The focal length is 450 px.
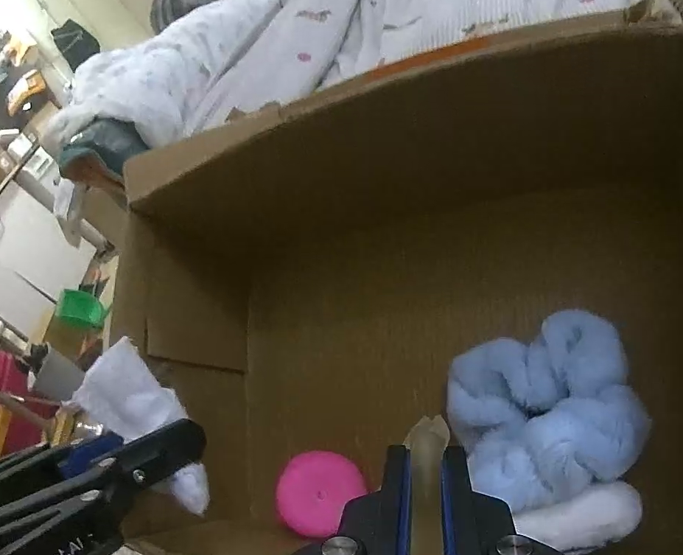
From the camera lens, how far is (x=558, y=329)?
6.54 inches

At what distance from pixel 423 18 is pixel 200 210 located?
1.854 ft

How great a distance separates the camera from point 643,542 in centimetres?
13.0

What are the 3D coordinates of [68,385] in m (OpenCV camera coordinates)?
(-1.165, 0.390, 1.611)

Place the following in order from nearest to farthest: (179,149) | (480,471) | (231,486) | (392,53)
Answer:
(480,471) → (231,486) → (179,149) → (392,53)

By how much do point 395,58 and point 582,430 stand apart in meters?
0.566

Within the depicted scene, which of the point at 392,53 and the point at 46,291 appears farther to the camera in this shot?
the point at 46,291

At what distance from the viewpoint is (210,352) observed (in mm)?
272

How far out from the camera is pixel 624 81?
12.9 centimetres

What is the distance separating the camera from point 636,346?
16.7 centimetres

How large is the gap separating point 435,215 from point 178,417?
16.6 cm

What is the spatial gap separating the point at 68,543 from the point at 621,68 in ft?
0.747

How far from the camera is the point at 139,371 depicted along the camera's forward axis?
177 mm

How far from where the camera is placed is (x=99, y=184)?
1.810ft

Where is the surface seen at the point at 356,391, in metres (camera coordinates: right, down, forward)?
(0.008, 0.061, 0.242)

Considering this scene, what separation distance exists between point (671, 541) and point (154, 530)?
0.252 m

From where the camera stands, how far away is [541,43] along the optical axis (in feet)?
0.411

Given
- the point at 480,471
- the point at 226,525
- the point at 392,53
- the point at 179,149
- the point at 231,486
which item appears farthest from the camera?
the point at 392,53

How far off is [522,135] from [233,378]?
0.220 m

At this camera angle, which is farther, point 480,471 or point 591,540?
point 480,471

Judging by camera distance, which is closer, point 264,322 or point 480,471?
point 480,471

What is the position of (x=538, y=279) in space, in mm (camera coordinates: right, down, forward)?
(94, -1, 203)

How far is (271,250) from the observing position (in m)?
0.303
